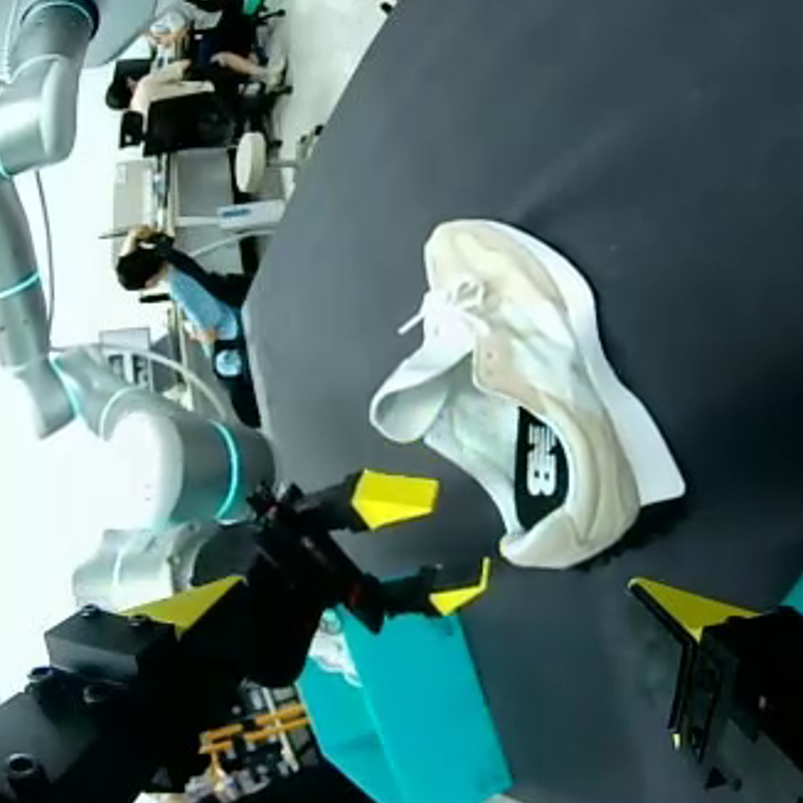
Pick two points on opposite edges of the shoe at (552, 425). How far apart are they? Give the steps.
Physical size ≈ 19.9 cm
Endpoints: (425, 298), (636, 509)
Apparent size = √((636 - 425)² + (509 - 298)²) = 298 px
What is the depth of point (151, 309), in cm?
316.0
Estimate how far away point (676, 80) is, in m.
0.269
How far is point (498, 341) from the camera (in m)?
0.318
